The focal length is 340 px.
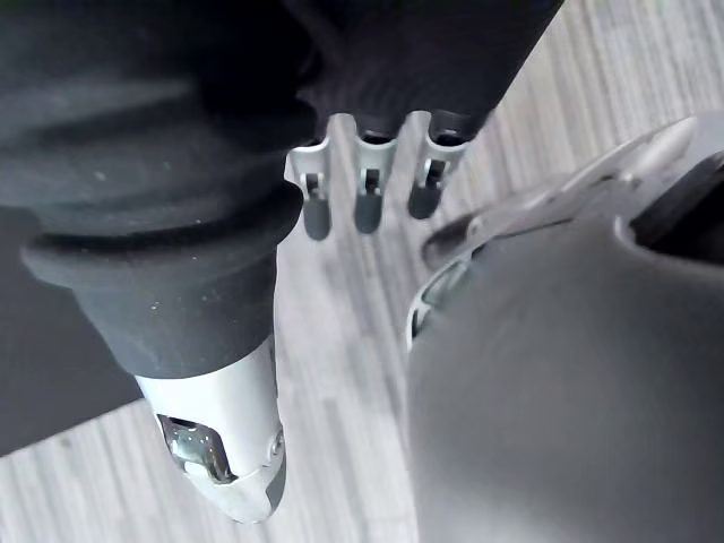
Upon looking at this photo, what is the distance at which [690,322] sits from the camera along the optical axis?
0.289ft

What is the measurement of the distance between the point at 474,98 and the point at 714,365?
8.4 cm

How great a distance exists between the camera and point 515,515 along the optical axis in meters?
0.091

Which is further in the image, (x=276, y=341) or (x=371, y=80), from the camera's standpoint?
(x=276, y=341)

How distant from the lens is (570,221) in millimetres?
148

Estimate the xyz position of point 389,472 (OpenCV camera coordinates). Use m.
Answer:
(0.057, 0.295, 0.536)

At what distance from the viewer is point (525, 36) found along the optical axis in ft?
0.236

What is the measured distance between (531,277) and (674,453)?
0.059m

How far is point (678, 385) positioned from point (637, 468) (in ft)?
0.074

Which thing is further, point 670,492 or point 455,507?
point 455,507

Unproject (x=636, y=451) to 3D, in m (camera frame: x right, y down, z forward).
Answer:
(0.065, 0.038, 0.078)

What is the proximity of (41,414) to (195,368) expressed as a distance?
0.366 meters

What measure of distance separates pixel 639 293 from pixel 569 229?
0.041 meters

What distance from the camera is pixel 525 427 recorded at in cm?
10.2

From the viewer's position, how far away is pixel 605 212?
139 millimetres

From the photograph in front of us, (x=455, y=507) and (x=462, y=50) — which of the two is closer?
(x=462, y=50)

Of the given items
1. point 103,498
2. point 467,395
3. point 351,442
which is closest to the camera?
point 467,395

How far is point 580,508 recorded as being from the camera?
0.261 feet

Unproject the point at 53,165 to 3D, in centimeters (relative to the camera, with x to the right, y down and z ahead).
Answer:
(-3.6, -1.4, 4.1)

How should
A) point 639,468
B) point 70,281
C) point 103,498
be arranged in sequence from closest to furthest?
1. point 70,281
2. point 639,468
3. point 103,498

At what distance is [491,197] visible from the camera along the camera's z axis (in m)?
0.497

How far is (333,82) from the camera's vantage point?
0.060 m

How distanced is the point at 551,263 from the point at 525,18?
7.3 centimetres
